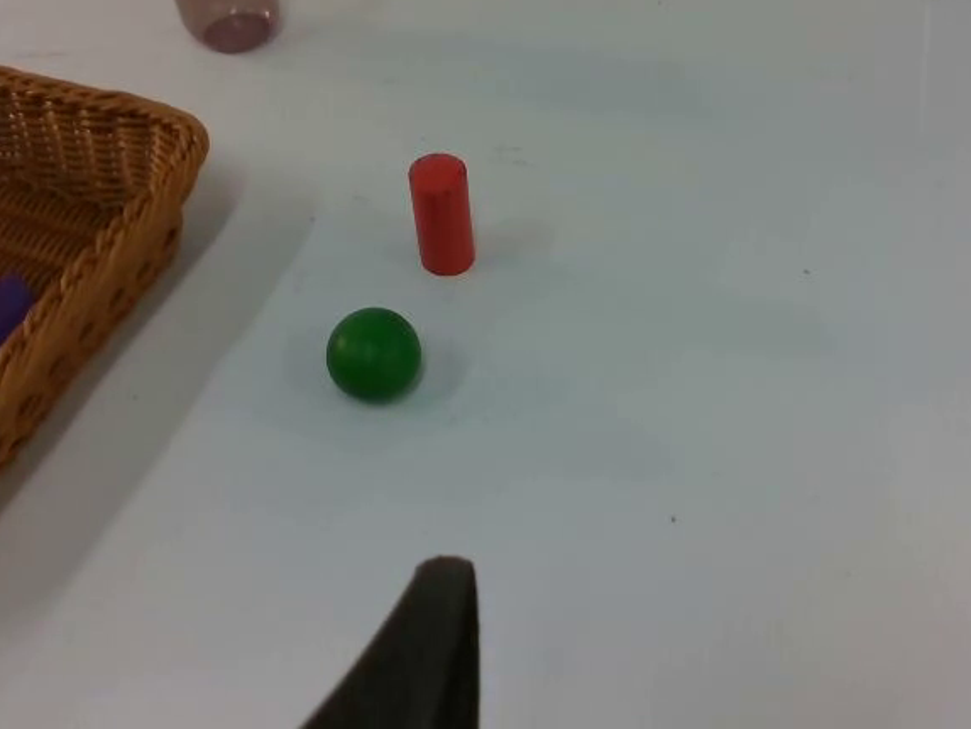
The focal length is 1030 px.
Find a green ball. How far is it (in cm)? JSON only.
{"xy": [374, 349], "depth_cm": 47.1}
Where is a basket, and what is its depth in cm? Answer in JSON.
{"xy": [88, 169], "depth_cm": 57.4}
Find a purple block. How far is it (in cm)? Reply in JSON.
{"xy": [9, 296], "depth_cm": 49.8}
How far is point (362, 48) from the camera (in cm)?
68.9
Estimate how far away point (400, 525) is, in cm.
44.9
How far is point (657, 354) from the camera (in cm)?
50.7
